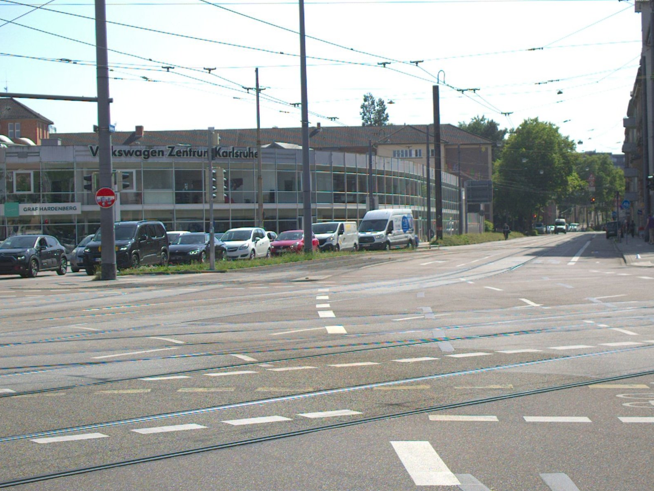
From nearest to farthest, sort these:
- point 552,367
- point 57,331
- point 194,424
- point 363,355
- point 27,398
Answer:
1. point 194,424
2. point 27,398
3. point 552,367
4. point 363,355
5. point 57,331

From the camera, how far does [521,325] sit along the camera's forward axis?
19876 millimetres

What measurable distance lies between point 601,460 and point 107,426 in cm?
369

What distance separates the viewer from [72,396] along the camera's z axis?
1222cm

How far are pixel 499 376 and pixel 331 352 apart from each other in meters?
3.27

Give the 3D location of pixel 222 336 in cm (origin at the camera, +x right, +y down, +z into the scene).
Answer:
(-141, 121, 1884)

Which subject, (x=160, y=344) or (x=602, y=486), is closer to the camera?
(x=602, y=486)

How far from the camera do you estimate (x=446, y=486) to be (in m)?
7.86

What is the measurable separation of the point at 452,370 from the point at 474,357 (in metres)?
1.32

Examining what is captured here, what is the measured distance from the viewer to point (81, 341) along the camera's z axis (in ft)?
61.2

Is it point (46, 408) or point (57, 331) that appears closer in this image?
point (46, 408)

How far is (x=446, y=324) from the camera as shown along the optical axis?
20.0 meters

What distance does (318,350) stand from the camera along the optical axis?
16.5 metres

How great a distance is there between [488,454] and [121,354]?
26.9 ft

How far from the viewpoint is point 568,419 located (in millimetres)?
10474

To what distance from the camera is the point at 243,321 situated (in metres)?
21.9

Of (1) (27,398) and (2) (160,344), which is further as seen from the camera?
(2) (160,344)

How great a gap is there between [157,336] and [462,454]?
10.8 meters

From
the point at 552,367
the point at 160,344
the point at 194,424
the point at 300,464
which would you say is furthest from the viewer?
the point at 160,344

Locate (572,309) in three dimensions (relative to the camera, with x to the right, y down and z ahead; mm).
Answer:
(4068, 1040, 23357)

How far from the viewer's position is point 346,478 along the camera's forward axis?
8.18 metres

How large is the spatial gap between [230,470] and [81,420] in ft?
8.85

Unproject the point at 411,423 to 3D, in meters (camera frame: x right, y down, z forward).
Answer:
(0.61, 1.28, 10.23)
